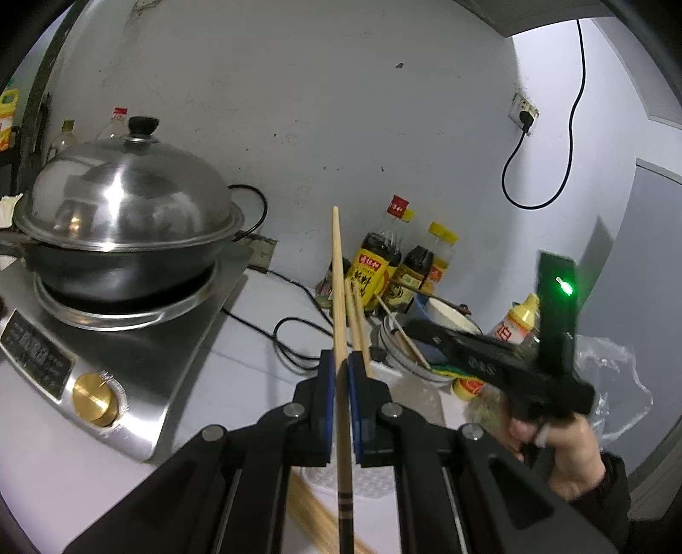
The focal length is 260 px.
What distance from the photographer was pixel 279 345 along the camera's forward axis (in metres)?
0.391

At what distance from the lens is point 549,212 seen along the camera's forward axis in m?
0.557

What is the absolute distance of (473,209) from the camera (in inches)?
21.66

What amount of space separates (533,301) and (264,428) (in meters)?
0.455

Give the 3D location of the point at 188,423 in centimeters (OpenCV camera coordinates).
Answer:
(-16.1, 14.4, 22.3)

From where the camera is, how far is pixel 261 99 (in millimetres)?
403

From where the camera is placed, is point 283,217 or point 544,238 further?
point 544,238

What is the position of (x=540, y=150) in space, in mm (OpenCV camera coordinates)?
(553, -381, 471)

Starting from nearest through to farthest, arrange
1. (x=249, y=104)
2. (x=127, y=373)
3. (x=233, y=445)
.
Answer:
(x=233, y=445) < (x=127, y=373) < (x=249, y=104)

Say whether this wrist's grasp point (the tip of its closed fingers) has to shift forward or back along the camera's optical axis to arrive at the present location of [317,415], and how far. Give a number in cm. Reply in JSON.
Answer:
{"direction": "back", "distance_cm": 5.0}

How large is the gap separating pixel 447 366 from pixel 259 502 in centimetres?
44.6

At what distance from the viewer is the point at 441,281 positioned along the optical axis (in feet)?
2.096

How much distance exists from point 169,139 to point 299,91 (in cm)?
29.5

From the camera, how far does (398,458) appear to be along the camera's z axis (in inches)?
2.42

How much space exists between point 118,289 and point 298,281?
0.445m

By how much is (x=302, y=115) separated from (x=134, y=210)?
1.297 feet

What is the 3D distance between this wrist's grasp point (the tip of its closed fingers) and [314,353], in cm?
29.5

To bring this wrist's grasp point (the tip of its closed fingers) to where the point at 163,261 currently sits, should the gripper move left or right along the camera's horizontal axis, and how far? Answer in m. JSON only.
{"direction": "left", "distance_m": 0.149}

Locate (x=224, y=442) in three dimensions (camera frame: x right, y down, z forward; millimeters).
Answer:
(-33, 45, 62)

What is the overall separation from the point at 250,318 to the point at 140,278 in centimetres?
25.2

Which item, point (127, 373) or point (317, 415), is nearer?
point (317, 415)

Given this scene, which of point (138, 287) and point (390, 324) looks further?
point (390, 324)

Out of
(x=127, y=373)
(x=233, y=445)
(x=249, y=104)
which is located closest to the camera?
(x=233, y=445)

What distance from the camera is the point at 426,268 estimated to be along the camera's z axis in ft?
1.751

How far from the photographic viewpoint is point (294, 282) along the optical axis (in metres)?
0.587

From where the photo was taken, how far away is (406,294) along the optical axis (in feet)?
1.787

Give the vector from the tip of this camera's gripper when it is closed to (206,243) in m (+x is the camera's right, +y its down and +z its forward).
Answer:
(-0.122, -0.078, 0.089)
